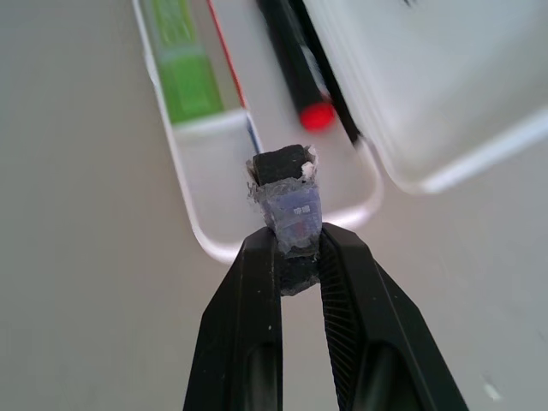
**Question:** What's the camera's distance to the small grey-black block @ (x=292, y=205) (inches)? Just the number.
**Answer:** 3.5

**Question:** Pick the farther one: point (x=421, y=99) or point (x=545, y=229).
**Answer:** point (x=545, y=229)

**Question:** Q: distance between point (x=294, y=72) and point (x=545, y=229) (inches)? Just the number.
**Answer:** 5.9

